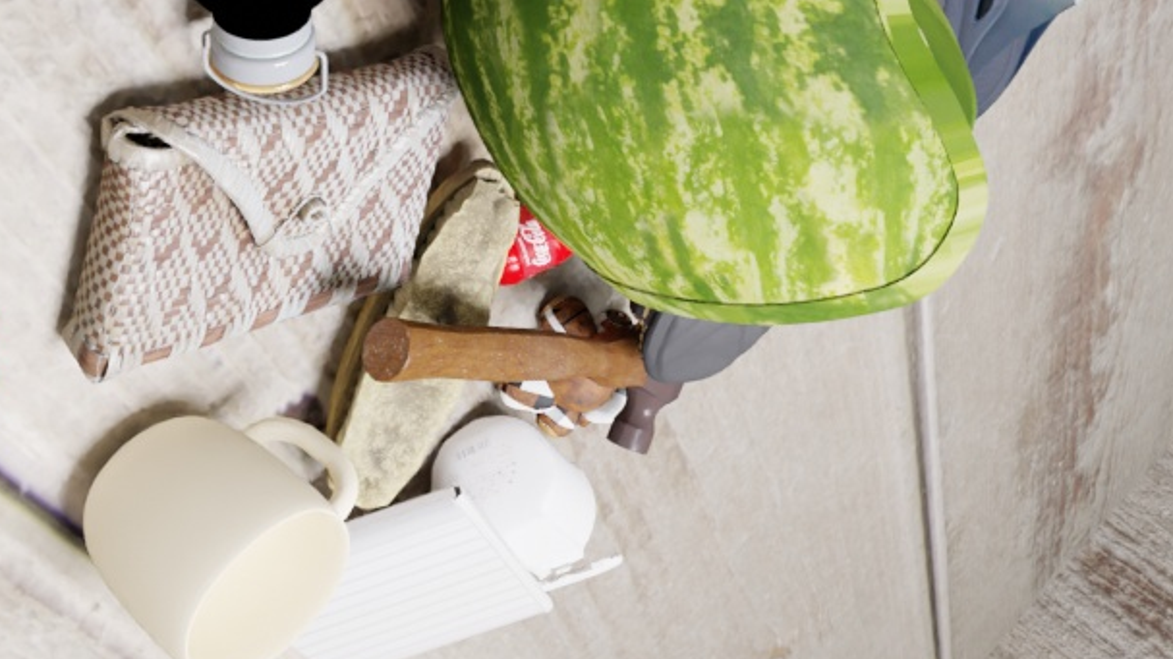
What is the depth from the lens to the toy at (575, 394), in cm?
106.4
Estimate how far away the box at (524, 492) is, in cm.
108.1
